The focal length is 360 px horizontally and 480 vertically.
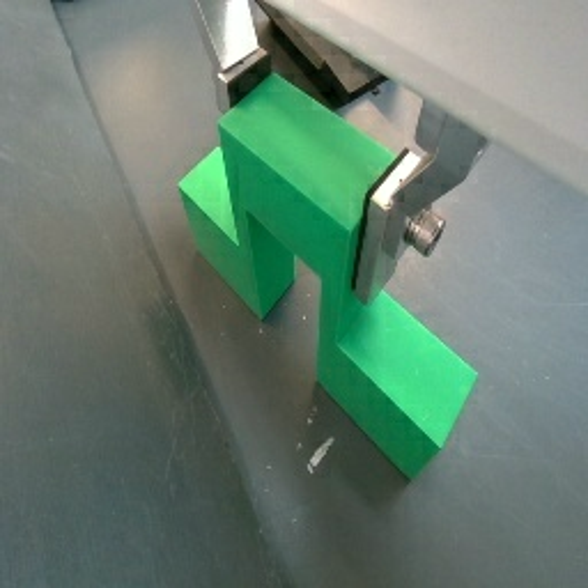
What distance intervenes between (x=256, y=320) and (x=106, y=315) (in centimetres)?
7.9

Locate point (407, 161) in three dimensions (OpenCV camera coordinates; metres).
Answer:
(0.038, -0.032, 0.114)

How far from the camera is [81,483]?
0.12 m

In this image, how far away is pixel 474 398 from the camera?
0.19 meters

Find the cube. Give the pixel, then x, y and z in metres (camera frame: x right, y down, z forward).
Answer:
(311, 175), at (0.008, -0.030, 0.122)

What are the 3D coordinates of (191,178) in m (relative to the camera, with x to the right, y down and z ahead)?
(-0.055, -0.050, 0.206)

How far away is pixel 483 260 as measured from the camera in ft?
0.72

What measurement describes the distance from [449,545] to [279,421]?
0.09 meters

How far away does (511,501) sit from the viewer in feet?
0.55

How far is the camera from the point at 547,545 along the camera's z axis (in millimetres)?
159

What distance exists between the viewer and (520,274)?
0.22 m

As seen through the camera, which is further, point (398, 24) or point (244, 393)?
point (244, 393)

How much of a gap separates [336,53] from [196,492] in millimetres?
276

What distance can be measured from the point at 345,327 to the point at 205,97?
217 millimetres

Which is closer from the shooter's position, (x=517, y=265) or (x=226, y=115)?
(x=226, y=115)

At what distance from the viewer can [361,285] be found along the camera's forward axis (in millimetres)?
133

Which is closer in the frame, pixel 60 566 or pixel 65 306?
pixel 60 566

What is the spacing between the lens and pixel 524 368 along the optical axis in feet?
0.63
